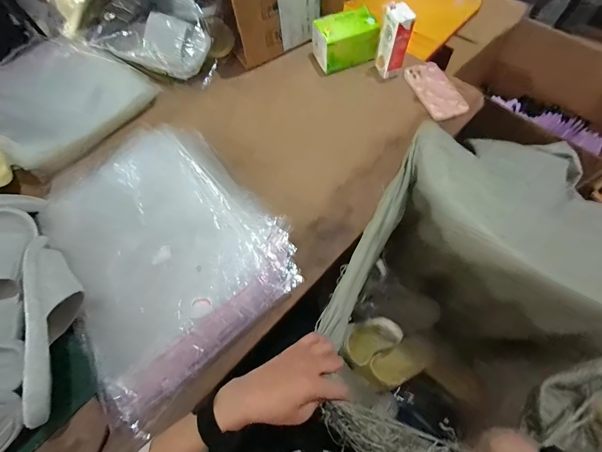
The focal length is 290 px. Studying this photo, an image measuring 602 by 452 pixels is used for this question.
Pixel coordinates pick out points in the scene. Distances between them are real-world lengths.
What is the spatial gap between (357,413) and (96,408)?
39.2cm

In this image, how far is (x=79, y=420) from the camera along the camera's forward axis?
0.428 metres

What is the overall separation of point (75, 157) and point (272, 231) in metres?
0.488

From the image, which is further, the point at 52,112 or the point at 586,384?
the point at 52,112

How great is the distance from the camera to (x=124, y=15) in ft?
2.055

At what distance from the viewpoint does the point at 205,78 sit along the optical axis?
69.7 centimetres

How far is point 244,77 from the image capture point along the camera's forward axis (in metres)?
0.721

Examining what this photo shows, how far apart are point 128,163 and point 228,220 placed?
0.254m

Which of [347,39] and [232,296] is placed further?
[347,39]

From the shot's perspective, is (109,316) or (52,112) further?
(52,112)

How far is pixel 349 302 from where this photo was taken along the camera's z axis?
0.427 m

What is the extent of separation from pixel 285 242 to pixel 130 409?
33.9cm

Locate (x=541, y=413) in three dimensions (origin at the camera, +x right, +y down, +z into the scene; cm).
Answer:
(35.5, 27.8, 43.0)

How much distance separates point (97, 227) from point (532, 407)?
2.545 feet

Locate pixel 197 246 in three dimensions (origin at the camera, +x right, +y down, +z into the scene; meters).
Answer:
(-0.178, 0.036, 0.498)

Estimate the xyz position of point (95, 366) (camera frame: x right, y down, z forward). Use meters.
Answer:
(-0.314, 0.213, 0.443)

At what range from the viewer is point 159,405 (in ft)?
1.409

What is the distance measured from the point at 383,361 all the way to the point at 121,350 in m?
0.607

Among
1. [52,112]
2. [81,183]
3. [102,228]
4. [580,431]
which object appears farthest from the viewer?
[52,112]

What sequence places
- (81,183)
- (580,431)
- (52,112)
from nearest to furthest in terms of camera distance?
(580,431)
(81,183)
(52,112)

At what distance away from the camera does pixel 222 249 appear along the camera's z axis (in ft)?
1.605

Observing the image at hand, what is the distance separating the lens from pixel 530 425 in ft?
1.434

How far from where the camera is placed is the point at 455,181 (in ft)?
1.592
